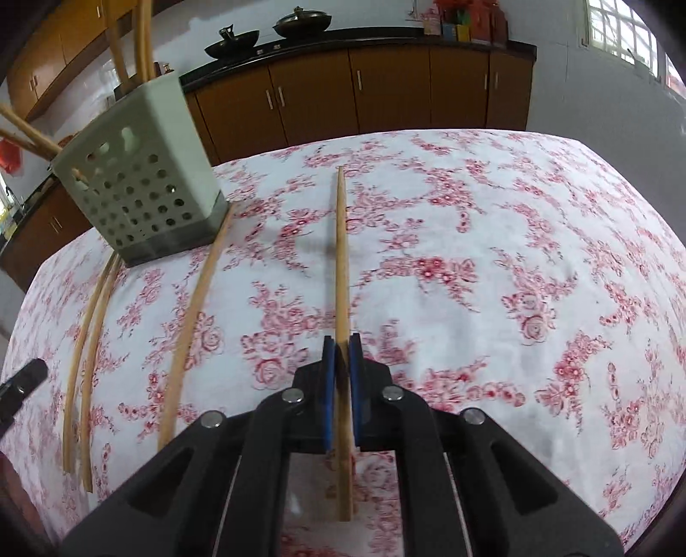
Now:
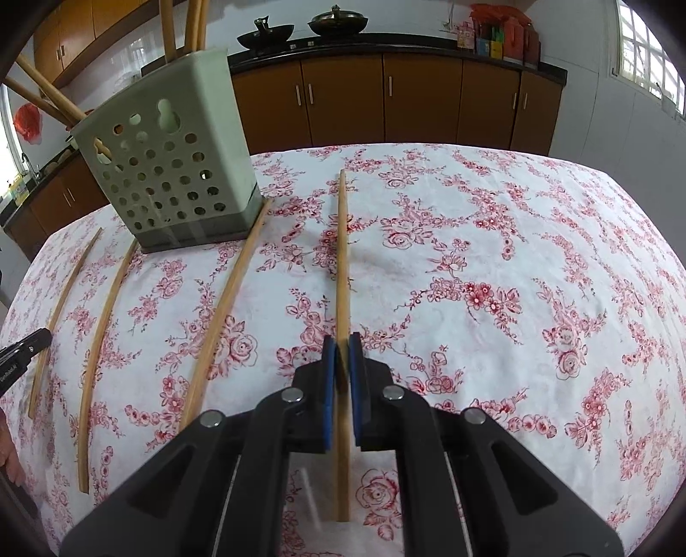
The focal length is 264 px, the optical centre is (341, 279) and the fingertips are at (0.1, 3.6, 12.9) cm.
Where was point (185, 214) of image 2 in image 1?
[158, 226]
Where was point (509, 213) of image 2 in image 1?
[467, 188]
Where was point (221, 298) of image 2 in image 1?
[194, 298]
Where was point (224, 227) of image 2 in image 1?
[193, 234]
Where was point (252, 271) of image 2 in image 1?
[220, 270]
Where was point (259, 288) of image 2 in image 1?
[226, 284]
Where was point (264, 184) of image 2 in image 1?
[230, 190]
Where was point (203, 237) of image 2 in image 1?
[176, 245]
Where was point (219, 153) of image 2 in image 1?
[179, 168]
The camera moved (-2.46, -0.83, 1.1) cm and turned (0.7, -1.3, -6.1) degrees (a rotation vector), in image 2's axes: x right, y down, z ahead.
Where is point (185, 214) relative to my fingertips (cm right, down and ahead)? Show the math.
In image 1: (158, 226)
Lens distortion: too large to triangulate
Estimated depth: about 17.5 cm
Right of the camera: about -12.2 cm
Down from the camera: about -5.1 cm
From the fingertips = (right, down, depth) - fingertips = (-12.2, -5.1, 17.5) - (0.1, 3.6, 12.9) = (-12.3, -8.7, 4.6) cm
Would closing now pinch that exact spot? no
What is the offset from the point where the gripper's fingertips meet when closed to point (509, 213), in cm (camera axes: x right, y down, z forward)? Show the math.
In image 1: (467, 188)
Lens distortion: too large to triangulate
Estimated depth: about 19.8 cm
Right of the camera: about 15.2 cm
Down from the camera: about -6.0 cm
From the fingertips = (right, down, depth) - fingertips = (15.2, -6.0, 19.8) - (0.1, 3.6, 12.9) = (15.1, -9.6, 6.9) cm
Would closing now pinch that exact spot? no
